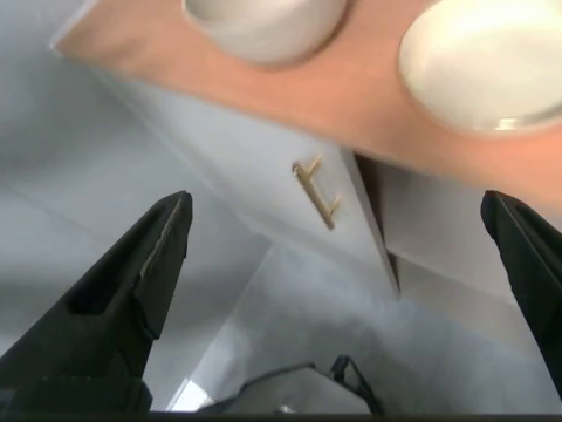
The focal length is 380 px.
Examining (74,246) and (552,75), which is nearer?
(552,75)

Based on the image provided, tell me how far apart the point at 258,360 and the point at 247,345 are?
0.06 meters

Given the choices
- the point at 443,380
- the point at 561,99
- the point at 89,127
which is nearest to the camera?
the point at 561,99

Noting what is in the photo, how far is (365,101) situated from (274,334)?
882 mm

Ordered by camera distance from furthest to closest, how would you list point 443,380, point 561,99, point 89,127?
point 443,380 > point 89,127 > point 561,99

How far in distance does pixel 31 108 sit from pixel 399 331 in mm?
853

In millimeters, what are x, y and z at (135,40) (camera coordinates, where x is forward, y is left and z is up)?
(500, 184, 218)

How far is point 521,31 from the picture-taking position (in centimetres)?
27.1

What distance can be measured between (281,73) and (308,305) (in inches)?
31.22

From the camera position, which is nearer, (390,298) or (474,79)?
(474,79)

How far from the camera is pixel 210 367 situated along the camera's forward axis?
1140 mm

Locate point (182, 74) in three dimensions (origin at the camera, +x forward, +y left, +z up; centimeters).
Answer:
(42.5, 10.6, 14.9)

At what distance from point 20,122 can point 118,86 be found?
0.14m

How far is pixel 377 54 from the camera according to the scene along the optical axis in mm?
342

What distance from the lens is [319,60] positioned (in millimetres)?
364

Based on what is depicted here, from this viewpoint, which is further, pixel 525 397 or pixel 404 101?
pixel 525 397

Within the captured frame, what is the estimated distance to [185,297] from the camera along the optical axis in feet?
3.14

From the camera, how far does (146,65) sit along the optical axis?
458 millimetres

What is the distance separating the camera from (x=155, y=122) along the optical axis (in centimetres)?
65.1

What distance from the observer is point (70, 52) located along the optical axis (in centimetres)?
53.0

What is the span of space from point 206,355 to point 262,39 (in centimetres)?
102.9

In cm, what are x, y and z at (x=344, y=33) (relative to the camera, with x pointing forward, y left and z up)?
(37.3, -6.4, 17.6)

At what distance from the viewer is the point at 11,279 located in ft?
1.96
